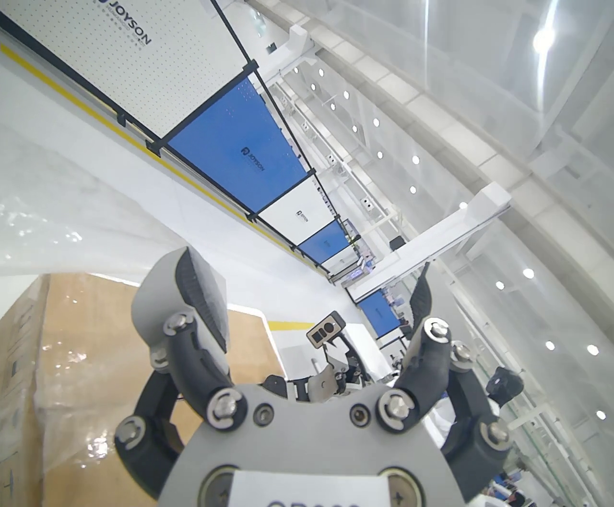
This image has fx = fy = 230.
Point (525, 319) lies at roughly 7.79 metres from the camera.
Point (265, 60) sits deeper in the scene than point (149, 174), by 7.17 metres.
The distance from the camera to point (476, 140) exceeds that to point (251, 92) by 5.08 metres.
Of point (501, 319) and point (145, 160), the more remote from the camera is point (501, 319).
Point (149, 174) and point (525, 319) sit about 11.19 metres from each other.
